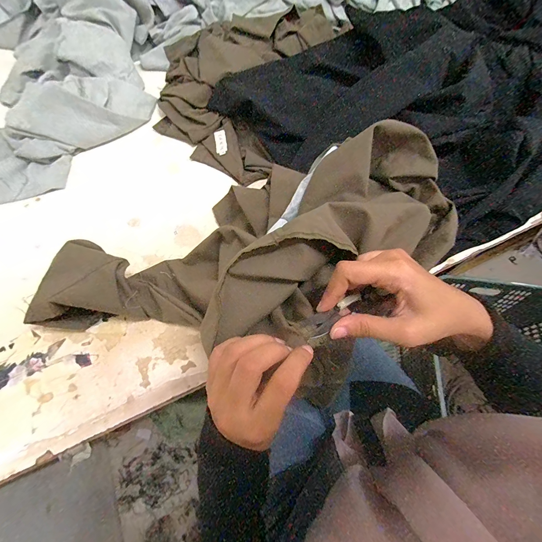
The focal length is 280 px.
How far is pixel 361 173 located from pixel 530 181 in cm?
29.9

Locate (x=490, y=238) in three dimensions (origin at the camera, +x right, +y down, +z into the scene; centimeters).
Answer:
(34.8, -5.2, 45.1)

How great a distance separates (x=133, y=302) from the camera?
13.83 inches

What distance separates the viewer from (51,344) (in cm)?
35.9

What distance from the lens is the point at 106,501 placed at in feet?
2.762

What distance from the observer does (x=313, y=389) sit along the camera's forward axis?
0.501 m

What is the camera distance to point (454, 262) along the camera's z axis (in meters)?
0.431

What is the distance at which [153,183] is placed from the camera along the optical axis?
1.619 ft

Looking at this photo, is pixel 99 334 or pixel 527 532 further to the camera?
pixel 99 334

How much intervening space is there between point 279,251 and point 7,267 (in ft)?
1.361

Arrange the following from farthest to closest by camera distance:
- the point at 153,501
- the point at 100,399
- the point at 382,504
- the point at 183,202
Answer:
the point at 153,501 → the point at 183,202 → the point at 100,399 → the point at 382,504

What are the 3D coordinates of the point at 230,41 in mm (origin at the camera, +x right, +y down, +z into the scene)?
(-80, -454, 561)

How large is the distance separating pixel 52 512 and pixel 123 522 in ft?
0.900

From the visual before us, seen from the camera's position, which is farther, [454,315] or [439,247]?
[439,247]

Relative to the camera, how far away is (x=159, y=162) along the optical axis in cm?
51.3

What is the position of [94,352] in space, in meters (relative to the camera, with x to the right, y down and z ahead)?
(-0.222, 0.103, 0.358)

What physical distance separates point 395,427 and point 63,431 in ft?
1.390

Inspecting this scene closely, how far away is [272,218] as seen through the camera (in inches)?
14.59

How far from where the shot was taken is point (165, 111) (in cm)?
54.8

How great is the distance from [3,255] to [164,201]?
24.3 cm

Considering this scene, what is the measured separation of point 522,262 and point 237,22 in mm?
1392

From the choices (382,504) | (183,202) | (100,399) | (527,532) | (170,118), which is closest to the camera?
(527,532)

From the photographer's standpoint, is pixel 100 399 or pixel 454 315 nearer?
pixel 454 315
